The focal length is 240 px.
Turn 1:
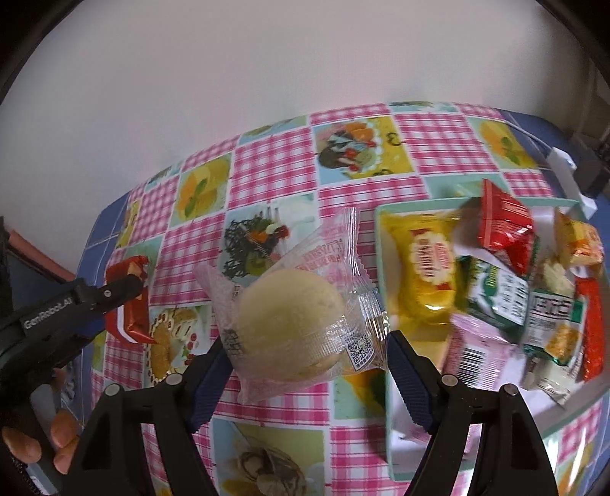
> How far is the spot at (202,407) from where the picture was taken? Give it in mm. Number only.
67
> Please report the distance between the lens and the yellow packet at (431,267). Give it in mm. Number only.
149
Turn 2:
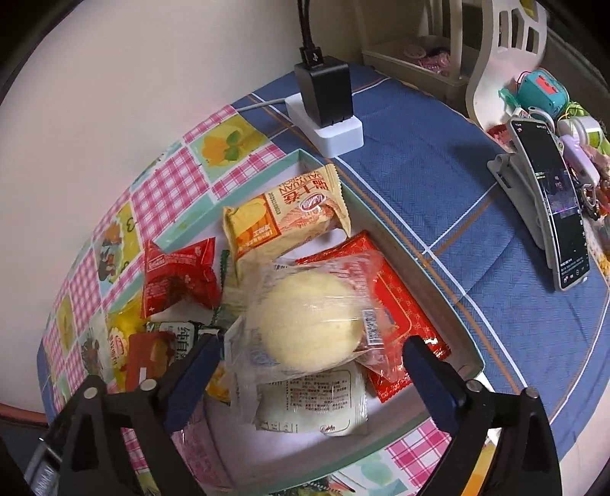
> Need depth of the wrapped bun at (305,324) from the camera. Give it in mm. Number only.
113
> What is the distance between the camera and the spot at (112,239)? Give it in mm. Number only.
278
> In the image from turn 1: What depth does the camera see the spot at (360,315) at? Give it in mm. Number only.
110
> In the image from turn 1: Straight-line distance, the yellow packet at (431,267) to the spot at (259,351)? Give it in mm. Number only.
125
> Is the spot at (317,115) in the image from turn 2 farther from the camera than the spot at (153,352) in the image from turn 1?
No
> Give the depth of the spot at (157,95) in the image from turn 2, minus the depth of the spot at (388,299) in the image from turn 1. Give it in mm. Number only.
62
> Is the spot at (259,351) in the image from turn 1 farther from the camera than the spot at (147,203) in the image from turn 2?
No
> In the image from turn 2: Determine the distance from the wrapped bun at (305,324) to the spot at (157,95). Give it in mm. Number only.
399
